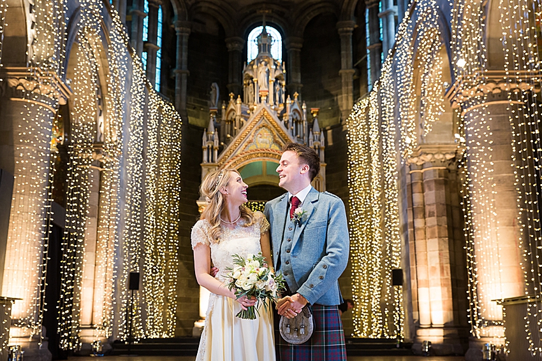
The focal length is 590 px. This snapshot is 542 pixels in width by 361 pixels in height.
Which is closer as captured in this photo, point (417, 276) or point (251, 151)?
point (417, 276)

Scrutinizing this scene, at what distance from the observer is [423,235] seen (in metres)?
12.2

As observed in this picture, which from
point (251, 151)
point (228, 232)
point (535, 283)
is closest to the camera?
point (228, 232)

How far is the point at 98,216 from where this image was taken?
41.4ft

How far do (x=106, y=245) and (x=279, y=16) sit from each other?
36.2 feet

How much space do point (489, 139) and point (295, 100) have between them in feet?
26.5

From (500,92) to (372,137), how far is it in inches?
282

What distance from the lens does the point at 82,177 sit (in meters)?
12.5

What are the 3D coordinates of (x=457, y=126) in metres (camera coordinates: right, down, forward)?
(3.83, -1.11, 12.05)

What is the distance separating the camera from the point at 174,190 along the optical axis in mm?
16844

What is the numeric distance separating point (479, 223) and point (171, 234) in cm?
991

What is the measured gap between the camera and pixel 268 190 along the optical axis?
18.1 m

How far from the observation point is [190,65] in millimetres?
19375

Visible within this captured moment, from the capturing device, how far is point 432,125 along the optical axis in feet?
39.6

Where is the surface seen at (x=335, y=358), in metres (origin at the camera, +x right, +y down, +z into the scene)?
(0.32, 0.89, 2.94)

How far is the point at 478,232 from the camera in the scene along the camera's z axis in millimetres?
8570

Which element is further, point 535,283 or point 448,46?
point 448,46

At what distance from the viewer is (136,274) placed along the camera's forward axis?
1256cm

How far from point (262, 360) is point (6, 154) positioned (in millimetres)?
6657

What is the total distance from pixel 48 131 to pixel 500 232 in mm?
6784

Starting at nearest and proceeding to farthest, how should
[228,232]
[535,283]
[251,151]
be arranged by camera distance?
[228,232], [535,283], [251,151]

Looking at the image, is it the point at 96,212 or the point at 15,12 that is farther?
the point at 96,212

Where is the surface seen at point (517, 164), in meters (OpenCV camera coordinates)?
(3.51, -0.23, 8.35)
